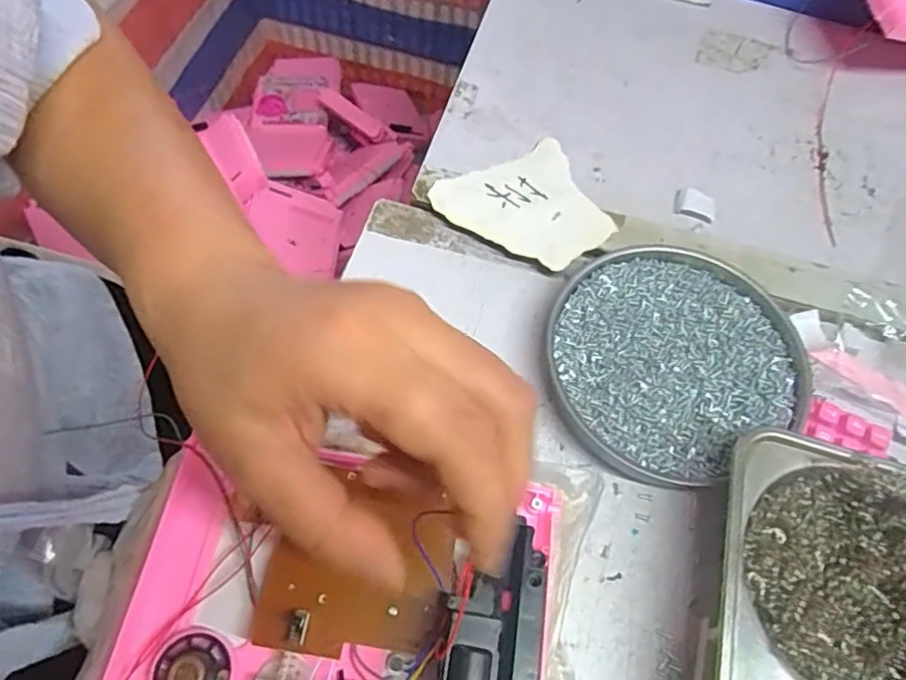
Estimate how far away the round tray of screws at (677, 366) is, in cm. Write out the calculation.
Edge pixels: (544, 366), (810, 368)
Actual size ≈ 14.5 cm
Apparent size = √((810 - 544)² + (368 - 366)²) = 266 px
Focal length ≈ 620 px
Depth = focal length × actual size / apparent size = 620 × 14.5 / 266 = 33.8 cm
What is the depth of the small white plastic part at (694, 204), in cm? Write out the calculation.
Edge pixels: (674, 199), (716, 213)
Actual size ≈ 2.8 cm
Apparent size = √((716 - 674)² + (213 - 199)²) = 44 px
Depth = focal length × actual size / apparent size = 620 × 2.8 / 44 = 39.5 cm
